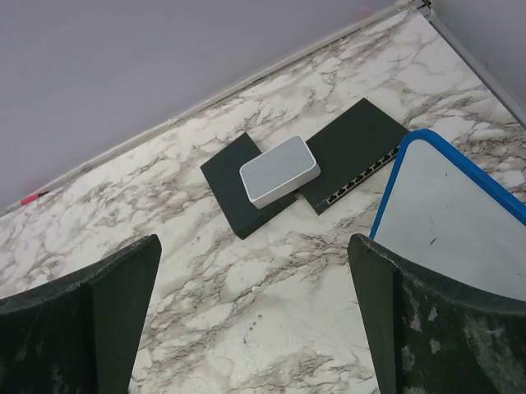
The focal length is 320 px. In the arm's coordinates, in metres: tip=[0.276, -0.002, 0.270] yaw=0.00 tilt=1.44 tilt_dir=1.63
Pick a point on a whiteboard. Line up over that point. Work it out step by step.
Whiteboard: pixel (446, 217)
Where the gripper would land: (361, 330)
Gap right in the image ≈ 0.092 m
Gap up in the image ≈ 0.032 m
Image right, in the arm's axes = (cos(yaw), sin(yaw)) = (cos(0.00), sin(0.00)) = (1.000, 0.000)
Image up, in the arm's axes = (-sin(yaw), cos(yaw)) = (0.000, 1.000)
Move = gap right × image right + gap up × image up = 0.092 × (1.000, 0.000) + 0.032 × (0.000, 1.000) = (0.092, 0.032) m
New position = tip + move = (0.276, -0.002) + (0.092, 0.032) = (0.368, 0.030) m
Distance to move = √(0.092² + 0.032²) = 0.097 m
Lined up before moving (within 0.02 m)? 0.097 ≥ 0.02, so no
